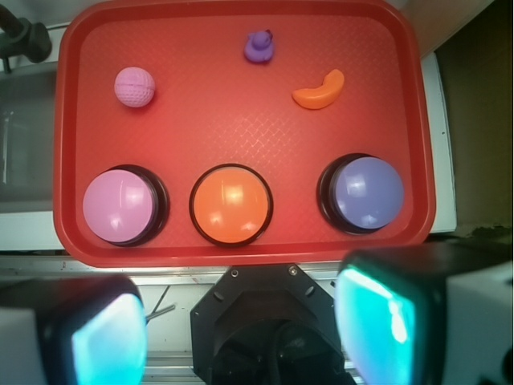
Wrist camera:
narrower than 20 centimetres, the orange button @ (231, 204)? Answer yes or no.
yes
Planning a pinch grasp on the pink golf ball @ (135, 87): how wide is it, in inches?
approximately 1.6 inches
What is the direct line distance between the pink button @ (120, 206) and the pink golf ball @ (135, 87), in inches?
approximately 4.9 inches
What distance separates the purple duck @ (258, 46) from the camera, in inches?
approximately 11.5 inches
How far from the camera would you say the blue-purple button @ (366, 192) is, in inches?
approximately 10.4 inches
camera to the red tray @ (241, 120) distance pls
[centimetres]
approximately 30.2 centimetres
